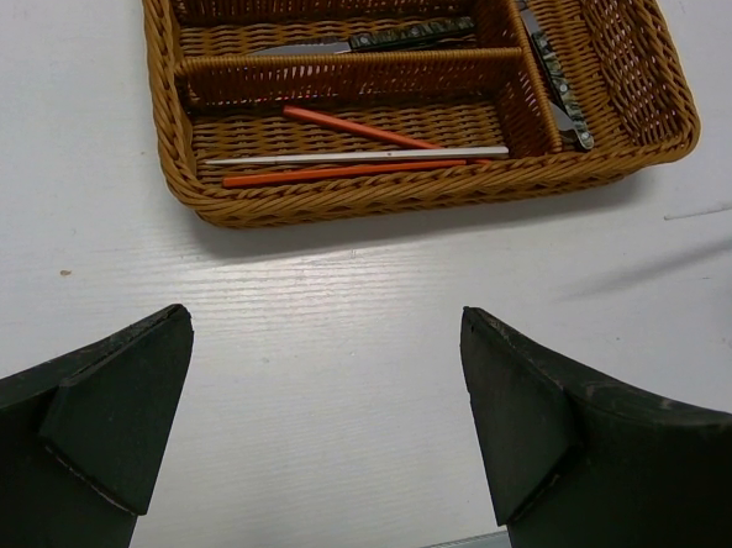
What's the distance from my viewpoint to the white chopstick? -> ~38.5 centimeters
Align with the wicker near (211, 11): left or right? -> left
Must the end effector translate rightward to align with the white chopstick? Reply YES or NO. -> YES
Please report the distance between the fingertips and the knife near (420, 35). -> ~33.6 centimeters
Compute the depth of the wicker in camera coordinates. -> ~37.8 centimeters
